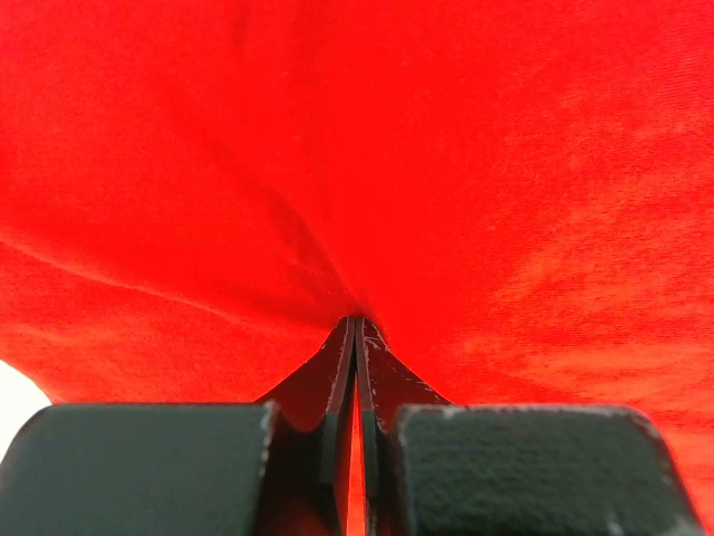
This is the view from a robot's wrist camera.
Prompt: closer to camera: the surface at x=560, y=338 or the surface at x=258, y=24?
Response: the surface at x=258, y=24

Prompt: Distance between the surface at x=488, y=372 and the surface at x=258, y=24 please
(in mm)
Response: ~122 millimetres

Prompt: Can you measure the surface at x=431, y=355 to the surface at x=560, y=338 in mm?
Response: ~40 millimetres

Prompt: How far from the camera would you say the surface at x=189, y=324 is in mm?
Response: ~150 millimetres

Prompt: Give me the depth of the surface at x=503, y=79. (in mm)
Response: ~105 millimetres

Prompt: Work out how far the surface at x=423, y=50 is from the camera's viewpoint. (in mm)
Response: ~104 millimetres

